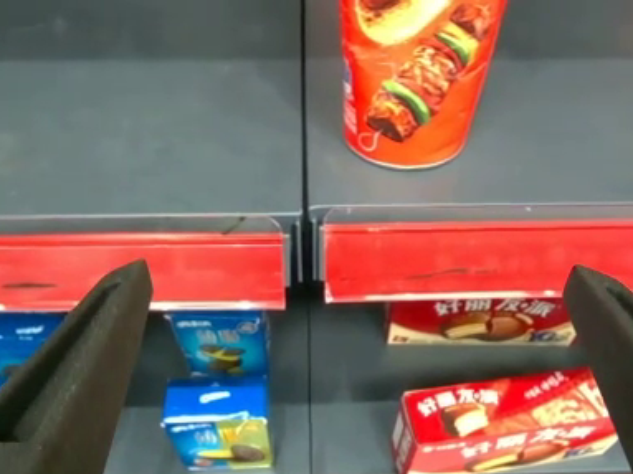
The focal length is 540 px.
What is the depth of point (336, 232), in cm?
28.7
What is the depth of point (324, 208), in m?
0.286
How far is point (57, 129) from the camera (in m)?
0.309
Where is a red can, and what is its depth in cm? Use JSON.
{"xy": [422, 75], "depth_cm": 26.5}
